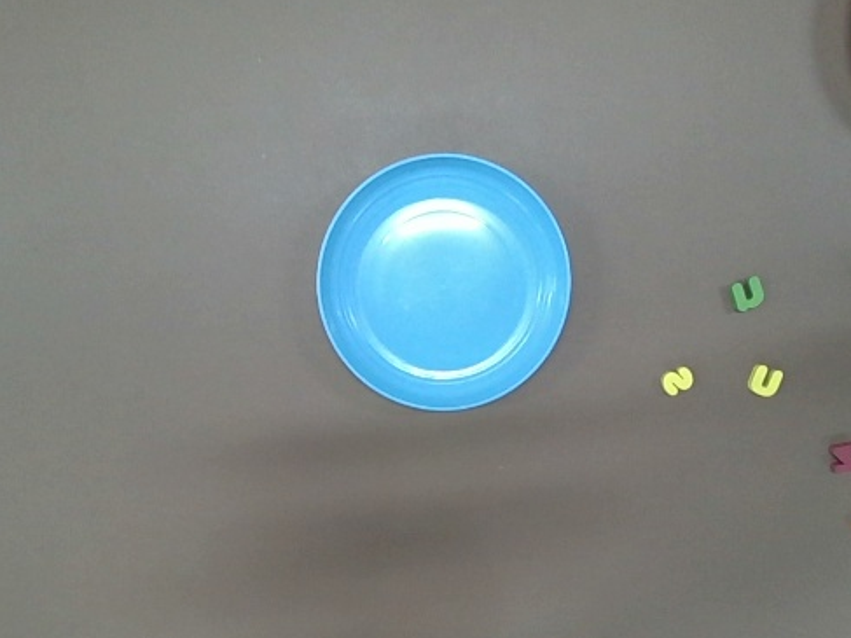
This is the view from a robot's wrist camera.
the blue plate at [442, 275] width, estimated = 7.7 inches.
